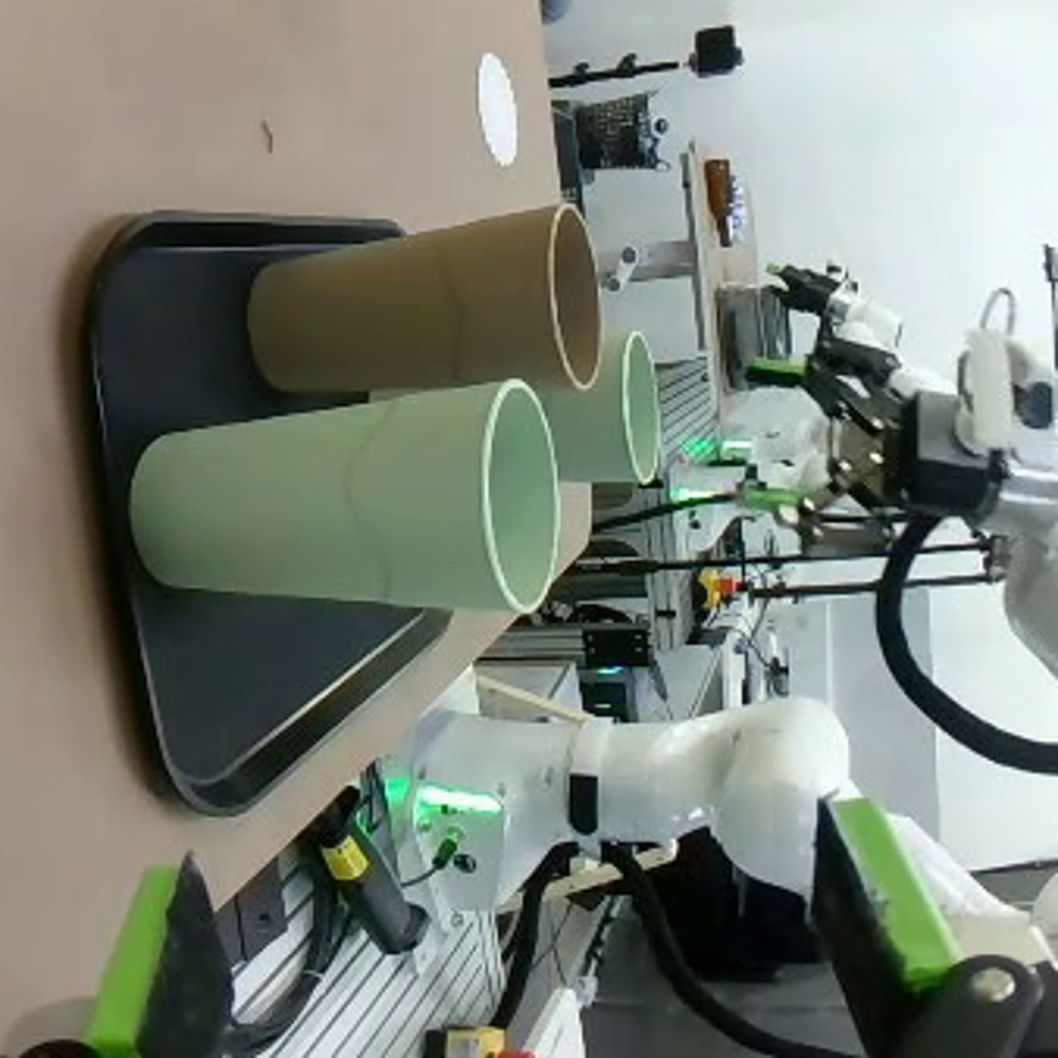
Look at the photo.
Suppose the image is mirrored so that its top and bottom trade places. Is the tray at (245, 683) then on the right or left side?
Left.

Of the two sideways gaps around the tray at (245, 683), is the gap to the left border the smaller one?
Yes.

